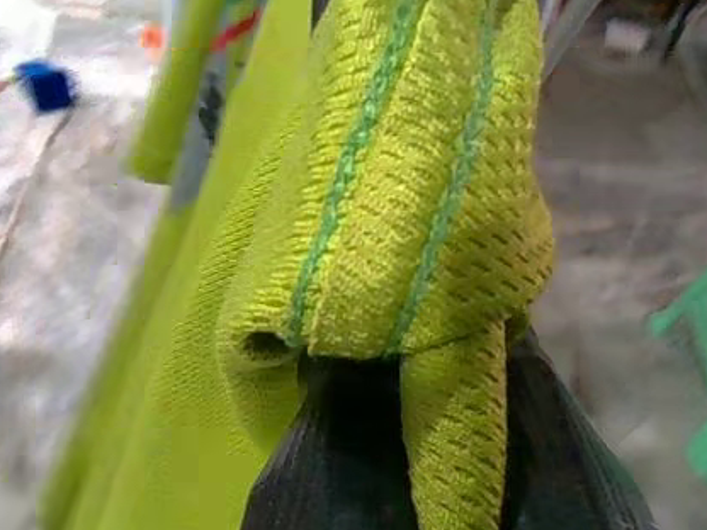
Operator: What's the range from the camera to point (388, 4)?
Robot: 6.2 cm
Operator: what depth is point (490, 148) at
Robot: 6.1 cm
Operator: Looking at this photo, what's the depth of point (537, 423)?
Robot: 6.5 cm
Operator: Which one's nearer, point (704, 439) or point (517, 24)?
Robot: point (517, 24)
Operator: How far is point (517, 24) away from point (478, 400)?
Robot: 3.5 cm
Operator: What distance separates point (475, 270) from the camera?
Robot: 6.0 cm
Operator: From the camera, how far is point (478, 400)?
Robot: 6.0 cm
